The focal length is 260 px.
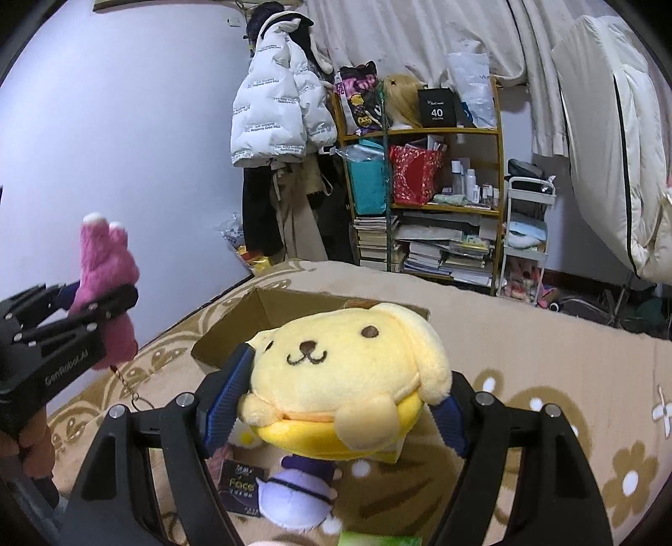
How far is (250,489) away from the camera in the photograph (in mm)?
193

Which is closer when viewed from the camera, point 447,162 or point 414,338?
point 414,338

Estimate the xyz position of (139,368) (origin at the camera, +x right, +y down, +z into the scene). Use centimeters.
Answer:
(-40.7, 18.7, 40.5)

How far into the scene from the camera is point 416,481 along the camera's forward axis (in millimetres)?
200

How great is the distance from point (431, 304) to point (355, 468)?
12.58 inches

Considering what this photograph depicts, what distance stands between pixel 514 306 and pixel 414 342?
1.467 ft

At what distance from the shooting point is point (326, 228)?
129.4cm

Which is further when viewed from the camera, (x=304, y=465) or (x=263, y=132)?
(x=263, y=132)

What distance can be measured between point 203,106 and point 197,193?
0.490 metres

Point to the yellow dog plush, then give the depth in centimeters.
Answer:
(349, 374), 7.6 centimeters

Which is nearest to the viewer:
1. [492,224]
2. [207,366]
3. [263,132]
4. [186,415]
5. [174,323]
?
[186,415]

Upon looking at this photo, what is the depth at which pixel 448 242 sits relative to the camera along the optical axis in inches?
41.38

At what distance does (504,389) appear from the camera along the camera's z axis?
0.870 feet

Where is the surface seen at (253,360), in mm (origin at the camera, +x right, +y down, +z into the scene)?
(-32, 32, 96)

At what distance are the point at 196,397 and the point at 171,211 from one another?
1287 millimetres

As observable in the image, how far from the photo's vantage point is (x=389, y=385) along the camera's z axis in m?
0.073

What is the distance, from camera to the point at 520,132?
0.805m

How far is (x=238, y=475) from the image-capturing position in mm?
203
